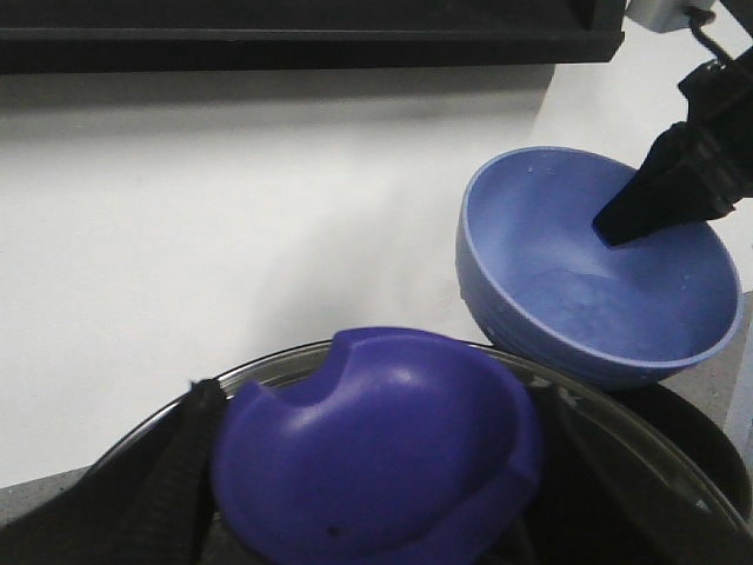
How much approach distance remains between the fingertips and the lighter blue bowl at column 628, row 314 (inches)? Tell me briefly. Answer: Roughly 7.3 in.
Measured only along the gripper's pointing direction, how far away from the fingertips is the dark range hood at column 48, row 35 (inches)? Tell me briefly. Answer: Something like 9.1 in.
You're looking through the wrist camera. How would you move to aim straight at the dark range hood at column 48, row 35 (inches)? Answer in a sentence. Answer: Shift it 6.6 in left and 2.9 in up.
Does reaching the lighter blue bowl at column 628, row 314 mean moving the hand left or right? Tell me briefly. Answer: The lighter blue bowl at column 628, row 314? right.
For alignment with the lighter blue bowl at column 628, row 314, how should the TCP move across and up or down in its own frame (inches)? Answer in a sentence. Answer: Move 5.5 in right and 2.6 in down.
